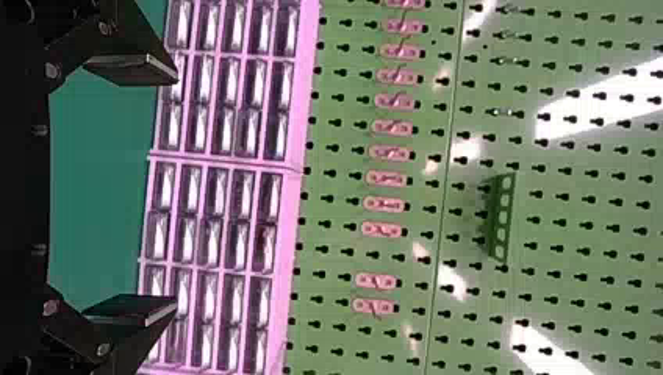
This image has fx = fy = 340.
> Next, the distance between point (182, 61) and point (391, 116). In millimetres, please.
377 millimeters
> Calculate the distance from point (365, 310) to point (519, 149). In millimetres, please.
430 millimeters
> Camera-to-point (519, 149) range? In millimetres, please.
643 millimeters
